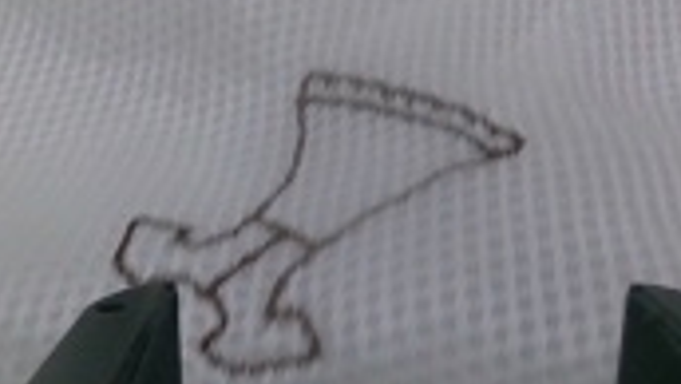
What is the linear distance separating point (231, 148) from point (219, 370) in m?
0.06

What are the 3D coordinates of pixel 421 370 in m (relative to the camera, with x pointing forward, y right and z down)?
(0.147, 0.014, 0.031)

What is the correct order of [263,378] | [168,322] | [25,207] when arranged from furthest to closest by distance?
[25,207] > [263,378] > [168,322]

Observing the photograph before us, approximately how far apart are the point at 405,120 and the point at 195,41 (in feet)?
0.18

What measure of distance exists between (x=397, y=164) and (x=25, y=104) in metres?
0.09

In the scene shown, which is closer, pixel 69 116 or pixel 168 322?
pixel 168 322

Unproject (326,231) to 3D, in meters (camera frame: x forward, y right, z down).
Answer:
(0.171, -0.003, 0.008)

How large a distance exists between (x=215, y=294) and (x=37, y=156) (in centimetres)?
5.7

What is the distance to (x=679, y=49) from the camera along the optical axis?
201mm

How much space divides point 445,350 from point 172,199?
0.07m

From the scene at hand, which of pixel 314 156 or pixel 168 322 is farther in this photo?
pixel 314 156

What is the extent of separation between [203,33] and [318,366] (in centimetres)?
9.4

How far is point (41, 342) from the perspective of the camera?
0.527ft

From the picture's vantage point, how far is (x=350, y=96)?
0.637ft

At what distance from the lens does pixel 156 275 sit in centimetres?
16.9

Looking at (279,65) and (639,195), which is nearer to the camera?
(639,195)

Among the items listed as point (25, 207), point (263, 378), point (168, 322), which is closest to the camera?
point (168, 322)

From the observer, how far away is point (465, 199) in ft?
0.57

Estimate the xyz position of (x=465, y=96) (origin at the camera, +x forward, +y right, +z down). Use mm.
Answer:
(191, 27, -20)

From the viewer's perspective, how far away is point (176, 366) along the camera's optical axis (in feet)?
0.33

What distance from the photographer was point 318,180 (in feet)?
0.59

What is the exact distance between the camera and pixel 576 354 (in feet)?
0.48

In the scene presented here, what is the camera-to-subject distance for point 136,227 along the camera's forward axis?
7.00 inches
